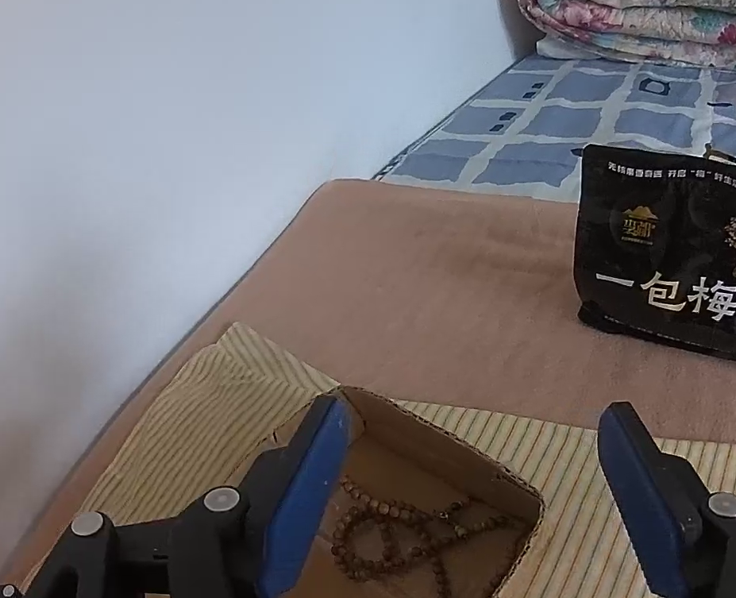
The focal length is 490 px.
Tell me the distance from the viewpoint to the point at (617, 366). 13.3 inches
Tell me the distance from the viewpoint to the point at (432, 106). 32.4 inches
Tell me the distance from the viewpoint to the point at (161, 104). 18.0 inches
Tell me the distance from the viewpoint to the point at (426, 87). 31.4 inches
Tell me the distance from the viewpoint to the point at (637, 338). 13.7 inches
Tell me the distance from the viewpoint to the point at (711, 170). 10.0 inches
